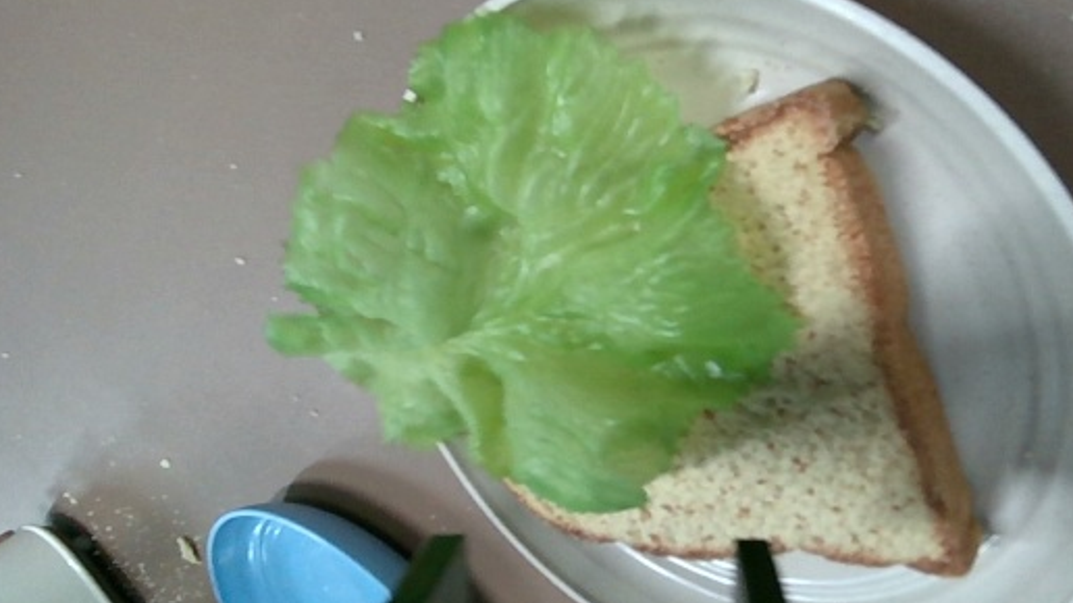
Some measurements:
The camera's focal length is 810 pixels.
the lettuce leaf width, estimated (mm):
102
